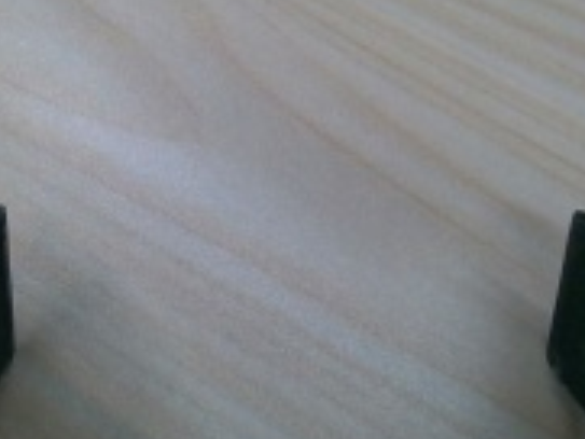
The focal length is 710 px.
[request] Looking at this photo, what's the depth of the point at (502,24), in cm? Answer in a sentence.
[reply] The point at (502,24) has a depth from the camera of 13.6 centimetres.
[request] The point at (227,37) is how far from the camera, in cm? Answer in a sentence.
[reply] The camera's distance to the point at (227,37) comes out to 13.0 centimetres.
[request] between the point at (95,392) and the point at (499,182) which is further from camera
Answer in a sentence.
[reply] Between the point at (95,392) and the point at (499,182), the one lying at greater depth is the point at (499,182).
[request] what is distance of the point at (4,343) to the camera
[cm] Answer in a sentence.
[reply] Measured from the camera, the point at (4,343) is 9.6 centimetres away.
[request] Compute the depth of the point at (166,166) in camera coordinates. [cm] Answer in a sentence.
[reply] The point at (166,166) sits 11.6 centimetres from the camera.
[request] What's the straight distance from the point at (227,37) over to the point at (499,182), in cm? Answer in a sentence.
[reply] The segment joining the point at (227,37) and the point at (499,182) has a length of 5.5 centimetres.
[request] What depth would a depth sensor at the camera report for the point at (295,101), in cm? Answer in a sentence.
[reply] From the lens, the point at (295,101) is about 12.4 centimetres away.
